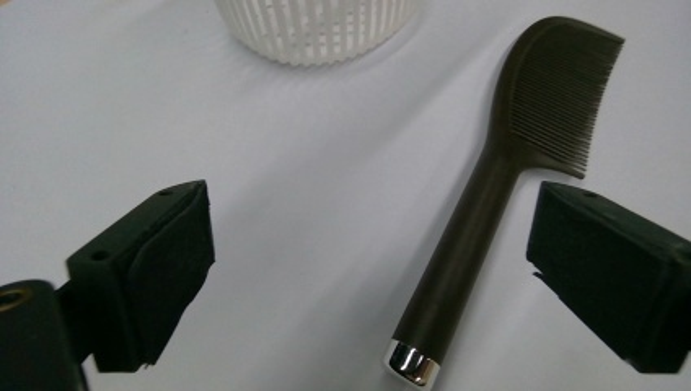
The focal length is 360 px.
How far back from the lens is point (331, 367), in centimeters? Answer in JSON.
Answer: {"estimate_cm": 13.3}
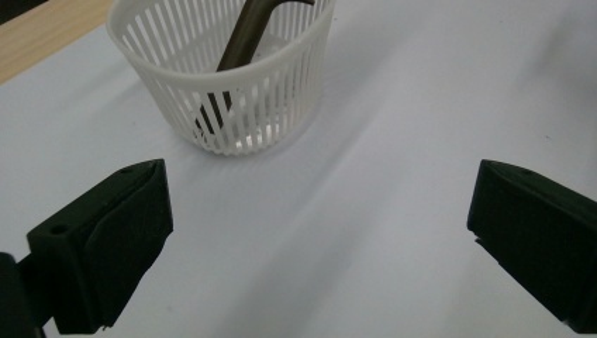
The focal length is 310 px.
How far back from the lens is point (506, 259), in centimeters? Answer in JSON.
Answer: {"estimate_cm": 7.9}
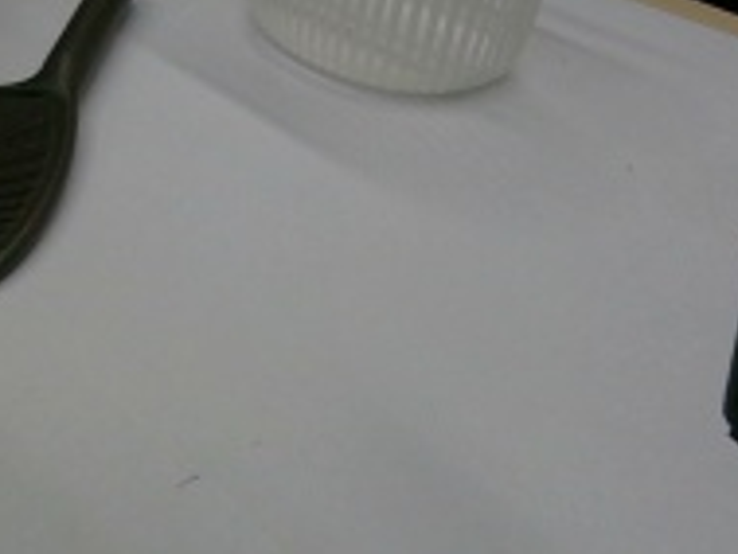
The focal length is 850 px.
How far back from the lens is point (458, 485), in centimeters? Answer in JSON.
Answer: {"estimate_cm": 20.9}
